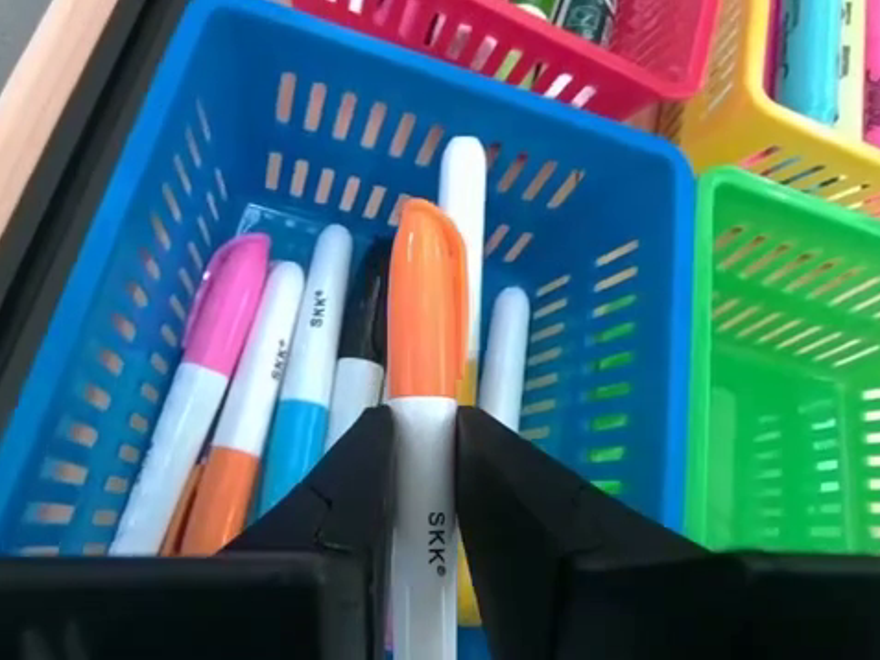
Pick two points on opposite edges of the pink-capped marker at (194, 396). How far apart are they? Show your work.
True span ≈ 1.2 cm
Edge pixels: (170, 388), (219, 405)
Span in pixels = √((219 - 170)² + (405 - 388)²) = 52 px
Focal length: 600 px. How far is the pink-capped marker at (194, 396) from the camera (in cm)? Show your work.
Distance = focal length × true span / span in pixels = 600 × 1.2 / 52 = 13.8 cm
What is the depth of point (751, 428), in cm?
18.1
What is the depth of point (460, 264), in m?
0.113
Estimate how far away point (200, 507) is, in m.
0.131
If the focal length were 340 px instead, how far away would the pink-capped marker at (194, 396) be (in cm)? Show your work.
Distance = focal length × true span / span in pixels = 340 × 1.2 / 52 = 7.8 cm
